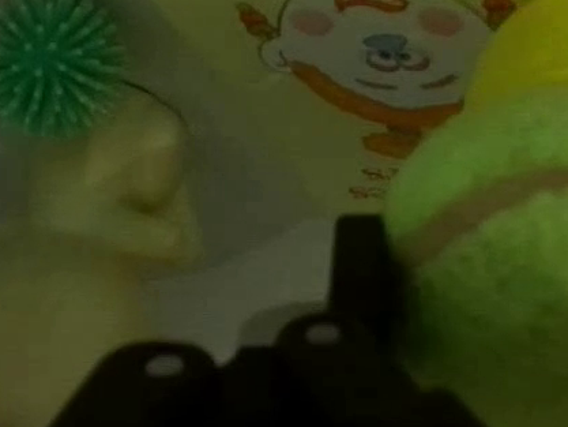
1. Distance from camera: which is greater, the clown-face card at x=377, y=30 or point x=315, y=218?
point x=315, y=218
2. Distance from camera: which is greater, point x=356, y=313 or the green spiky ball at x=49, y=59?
green spiky ball at x=49, y=59
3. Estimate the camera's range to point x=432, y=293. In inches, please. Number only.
5.8
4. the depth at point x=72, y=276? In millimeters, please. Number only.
266
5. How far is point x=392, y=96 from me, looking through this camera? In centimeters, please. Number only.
24.9
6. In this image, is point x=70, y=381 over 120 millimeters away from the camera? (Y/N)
Y
